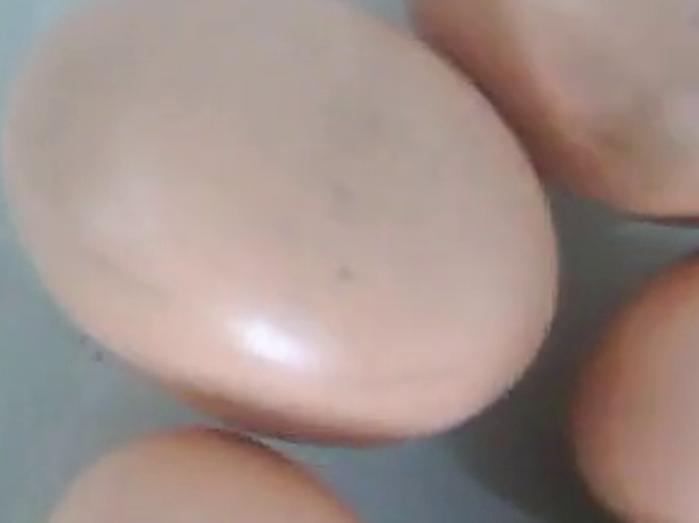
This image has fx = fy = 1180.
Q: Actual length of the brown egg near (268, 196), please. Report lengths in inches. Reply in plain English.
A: I'd put the brown egg near (268, 196) at 2.2 inches.
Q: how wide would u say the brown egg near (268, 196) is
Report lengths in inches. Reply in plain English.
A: 1.5 inches wide.
